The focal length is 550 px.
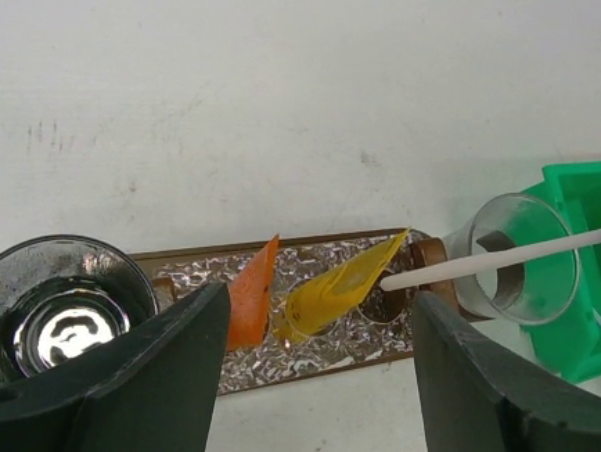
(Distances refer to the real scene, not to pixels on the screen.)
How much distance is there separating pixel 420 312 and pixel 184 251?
10.60 inches

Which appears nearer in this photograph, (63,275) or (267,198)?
(63,275)

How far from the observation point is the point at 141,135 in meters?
0.417

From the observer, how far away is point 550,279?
1.143 feet

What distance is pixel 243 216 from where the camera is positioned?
0.424 meters

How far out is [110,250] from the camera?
256 millimetres

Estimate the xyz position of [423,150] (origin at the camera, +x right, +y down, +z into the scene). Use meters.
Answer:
(0.112, -0.068, 0.490)

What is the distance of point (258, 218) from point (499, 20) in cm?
34.6

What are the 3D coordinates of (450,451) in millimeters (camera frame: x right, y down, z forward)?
(27, 40, 94)

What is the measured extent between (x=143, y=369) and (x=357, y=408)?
34.9 cm

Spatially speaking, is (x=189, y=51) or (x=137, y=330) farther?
(x=189, y=51)

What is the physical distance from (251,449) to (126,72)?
294 millimetres

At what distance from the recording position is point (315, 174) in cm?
45.2

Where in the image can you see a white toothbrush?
(506,258)

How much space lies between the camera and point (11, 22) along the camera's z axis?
40.9 centimetres

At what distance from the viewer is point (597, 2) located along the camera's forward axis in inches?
24.28

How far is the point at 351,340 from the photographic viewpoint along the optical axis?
0.326m

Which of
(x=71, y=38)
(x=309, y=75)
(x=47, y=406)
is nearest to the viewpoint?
(x=47, y=406)
